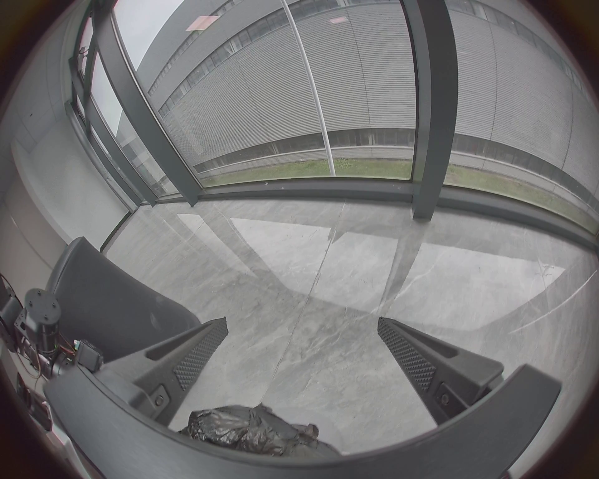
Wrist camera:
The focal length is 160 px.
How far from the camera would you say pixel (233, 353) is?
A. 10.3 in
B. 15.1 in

B

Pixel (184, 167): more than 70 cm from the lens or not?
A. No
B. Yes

B

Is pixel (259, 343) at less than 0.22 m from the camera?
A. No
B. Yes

A

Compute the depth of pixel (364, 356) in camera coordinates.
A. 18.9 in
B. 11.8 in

B

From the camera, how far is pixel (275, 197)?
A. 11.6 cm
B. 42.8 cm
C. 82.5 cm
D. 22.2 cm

C

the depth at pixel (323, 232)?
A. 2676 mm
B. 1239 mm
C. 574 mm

C

